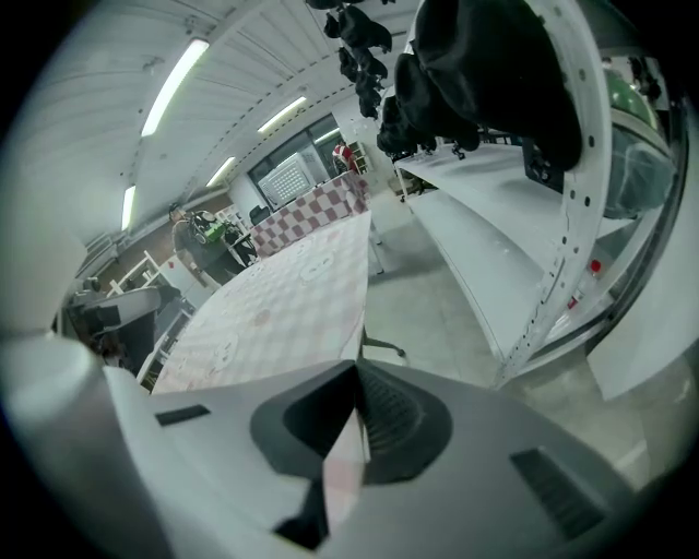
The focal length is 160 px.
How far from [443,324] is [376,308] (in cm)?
43.8

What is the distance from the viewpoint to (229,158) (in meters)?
2.91

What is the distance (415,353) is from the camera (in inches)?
29.21

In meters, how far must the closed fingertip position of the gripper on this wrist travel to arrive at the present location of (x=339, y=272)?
0.16

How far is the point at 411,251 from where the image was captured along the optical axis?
136.1cm

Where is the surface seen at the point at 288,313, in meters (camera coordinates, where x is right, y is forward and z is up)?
(-0.100, 0.235, -0.054)

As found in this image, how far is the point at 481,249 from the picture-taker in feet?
2.39

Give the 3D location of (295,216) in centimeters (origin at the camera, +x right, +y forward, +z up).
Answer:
(-40.3, 103.9, 41.4)

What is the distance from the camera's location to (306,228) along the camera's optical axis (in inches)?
43.20

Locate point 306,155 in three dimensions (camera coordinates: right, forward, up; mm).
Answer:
(-350, 998, 880)

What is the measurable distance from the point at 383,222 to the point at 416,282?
1278 mm

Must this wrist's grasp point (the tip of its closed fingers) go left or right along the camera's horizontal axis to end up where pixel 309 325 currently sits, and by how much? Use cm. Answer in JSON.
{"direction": "left", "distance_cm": 5.0}

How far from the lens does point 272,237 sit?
116.2 centimetres

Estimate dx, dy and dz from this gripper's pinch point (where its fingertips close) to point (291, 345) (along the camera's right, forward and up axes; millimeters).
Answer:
(-71, 79, -30)

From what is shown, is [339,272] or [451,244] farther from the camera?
[451,244]

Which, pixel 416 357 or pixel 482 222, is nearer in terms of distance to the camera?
pixel 416 357

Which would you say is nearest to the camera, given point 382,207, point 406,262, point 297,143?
point 406,262

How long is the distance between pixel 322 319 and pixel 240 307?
271 millimetres

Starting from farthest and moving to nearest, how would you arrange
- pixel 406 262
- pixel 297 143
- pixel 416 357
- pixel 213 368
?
pixel 297 143 > pixel 406 262 > pixel 416 357 > pixel 213 368

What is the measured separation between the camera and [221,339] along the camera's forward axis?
27.5 cm

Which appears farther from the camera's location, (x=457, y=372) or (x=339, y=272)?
(x=457, y=372)

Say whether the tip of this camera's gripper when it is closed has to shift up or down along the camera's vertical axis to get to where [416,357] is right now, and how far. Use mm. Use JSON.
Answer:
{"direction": "down", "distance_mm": 332}

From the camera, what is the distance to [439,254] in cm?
118.3

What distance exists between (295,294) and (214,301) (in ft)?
1.59

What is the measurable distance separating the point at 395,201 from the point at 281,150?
436.0 cm

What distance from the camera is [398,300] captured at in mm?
1041

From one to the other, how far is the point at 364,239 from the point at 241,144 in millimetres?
5293
